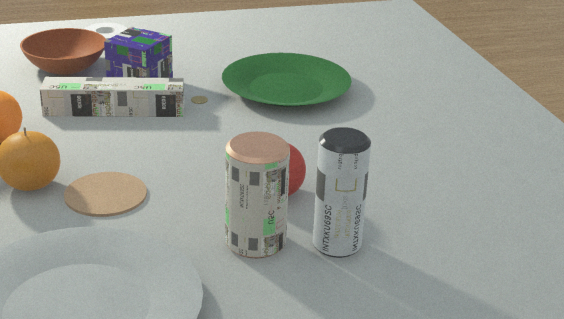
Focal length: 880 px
Do you think the can located at (340, 191) or the bowl located at (63, 48) is closer to the camera?

the can

Of the two, point (86, 187) and point (298, 92), which is closest to the camera?

point (86, 187)

What is the Euclidean distance between the box located at (112, 97) and the coin located at (199, 100) (centimeters)? No need to be exact. Don't use digits.

thirteen centimetres

